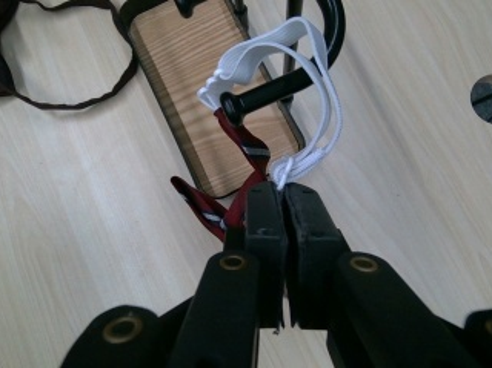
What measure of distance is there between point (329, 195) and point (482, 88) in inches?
7.27

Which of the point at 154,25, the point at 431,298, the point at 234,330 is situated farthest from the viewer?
the point at 154,25

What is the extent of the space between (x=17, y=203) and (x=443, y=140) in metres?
0.399

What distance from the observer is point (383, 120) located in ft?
1.024

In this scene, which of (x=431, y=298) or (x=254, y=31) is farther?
(x=254, y=31)

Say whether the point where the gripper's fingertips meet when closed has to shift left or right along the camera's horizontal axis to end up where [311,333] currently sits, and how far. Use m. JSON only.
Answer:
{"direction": "right", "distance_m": 0.048}

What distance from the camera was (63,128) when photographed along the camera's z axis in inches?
12.39

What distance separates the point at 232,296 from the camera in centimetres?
6.0

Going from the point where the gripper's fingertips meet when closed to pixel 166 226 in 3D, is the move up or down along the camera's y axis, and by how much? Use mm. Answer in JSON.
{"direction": "down", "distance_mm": 32}

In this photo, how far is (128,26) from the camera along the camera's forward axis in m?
0.312

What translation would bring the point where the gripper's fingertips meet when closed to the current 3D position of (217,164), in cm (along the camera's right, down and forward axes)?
(-3.4, -2.4, 18.5)

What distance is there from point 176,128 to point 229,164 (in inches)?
2.36

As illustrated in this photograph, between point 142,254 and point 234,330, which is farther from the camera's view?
point 142,254

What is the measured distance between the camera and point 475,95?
32.1cm

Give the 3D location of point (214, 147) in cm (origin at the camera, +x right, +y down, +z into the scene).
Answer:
(-2.8, -3.2, 29.9)

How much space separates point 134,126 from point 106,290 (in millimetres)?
152

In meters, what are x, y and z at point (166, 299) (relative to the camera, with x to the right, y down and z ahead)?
(-0.070, 0.103, 0.295)

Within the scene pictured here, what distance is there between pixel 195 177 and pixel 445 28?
0.280 metres

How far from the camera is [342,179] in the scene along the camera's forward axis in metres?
0.306

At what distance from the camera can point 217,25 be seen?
313mm

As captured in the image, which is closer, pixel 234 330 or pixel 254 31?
pixel 234 330

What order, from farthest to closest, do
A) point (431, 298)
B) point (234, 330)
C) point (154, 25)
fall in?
point (154, 25) > point (431, 298) > point (234, 330)

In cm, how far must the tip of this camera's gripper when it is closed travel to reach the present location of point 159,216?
21.1

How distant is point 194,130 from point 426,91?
221 millimetres

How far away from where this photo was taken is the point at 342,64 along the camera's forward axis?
31.9cm

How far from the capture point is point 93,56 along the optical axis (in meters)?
0.323

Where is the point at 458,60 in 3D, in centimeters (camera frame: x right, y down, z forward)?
(20.4, -11.9, 31.8)
